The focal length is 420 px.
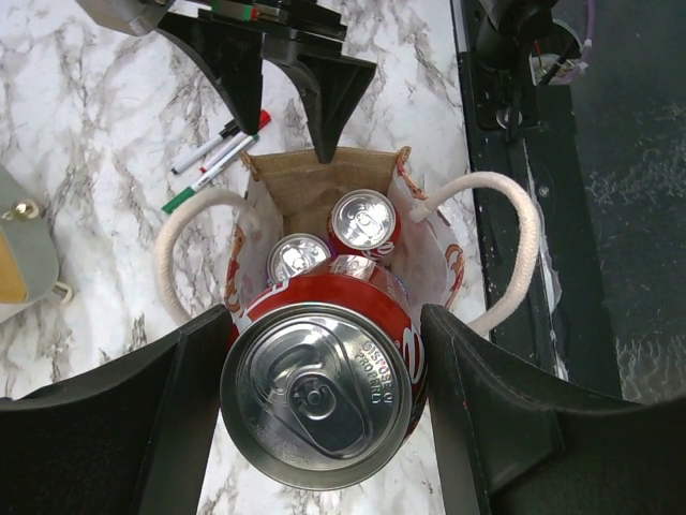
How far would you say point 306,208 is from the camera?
1.460 ft

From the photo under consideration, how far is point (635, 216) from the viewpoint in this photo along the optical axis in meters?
0.466

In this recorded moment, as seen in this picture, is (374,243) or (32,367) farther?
(32,367)

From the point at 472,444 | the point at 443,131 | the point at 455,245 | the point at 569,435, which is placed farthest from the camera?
the point at 443,131

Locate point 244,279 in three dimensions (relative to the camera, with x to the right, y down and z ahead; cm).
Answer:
(-8.2, 1.3, 33.8)

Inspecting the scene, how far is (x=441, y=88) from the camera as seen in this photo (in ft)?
1.680

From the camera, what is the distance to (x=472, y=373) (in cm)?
8.7

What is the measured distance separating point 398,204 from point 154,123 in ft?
1.116

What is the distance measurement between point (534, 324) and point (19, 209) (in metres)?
0.548

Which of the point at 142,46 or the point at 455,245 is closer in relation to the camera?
the point at 455,245

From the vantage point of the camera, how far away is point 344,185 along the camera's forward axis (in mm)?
410

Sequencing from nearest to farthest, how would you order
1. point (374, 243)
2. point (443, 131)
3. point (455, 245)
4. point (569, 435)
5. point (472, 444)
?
point (569, 435), point (472, 444), point (455, 245), point (374, 243), point (443, 131)

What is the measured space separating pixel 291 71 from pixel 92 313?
1.214ft

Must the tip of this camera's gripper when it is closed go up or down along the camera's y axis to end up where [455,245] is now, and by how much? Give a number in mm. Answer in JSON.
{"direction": "up", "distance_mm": 33}

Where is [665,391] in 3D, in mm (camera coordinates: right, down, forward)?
(324, 130, 423)

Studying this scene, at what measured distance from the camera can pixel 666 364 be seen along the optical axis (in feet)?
1.407

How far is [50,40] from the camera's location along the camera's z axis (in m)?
0.548

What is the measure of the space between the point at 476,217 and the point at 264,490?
1.203 feet

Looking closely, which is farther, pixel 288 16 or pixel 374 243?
pixel 374 243

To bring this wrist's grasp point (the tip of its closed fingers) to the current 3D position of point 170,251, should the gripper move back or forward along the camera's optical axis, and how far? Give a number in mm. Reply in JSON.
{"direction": "forward", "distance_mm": 79}

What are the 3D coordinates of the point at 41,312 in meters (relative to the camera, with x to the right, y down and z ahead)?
(-0.343, 0.055, 0.466)

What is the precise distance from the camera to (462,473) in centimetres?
9.3

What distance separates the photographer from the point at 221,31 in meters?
0.285

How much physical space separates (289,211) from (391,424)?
0.350 meters

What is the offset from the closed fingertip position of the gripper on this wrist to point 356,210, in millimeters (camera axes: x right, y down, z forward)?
(15, -63, 208)

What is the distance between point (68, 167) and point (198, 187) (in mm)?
170

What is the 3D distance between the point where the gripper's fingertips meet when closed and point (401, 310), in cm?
3.1
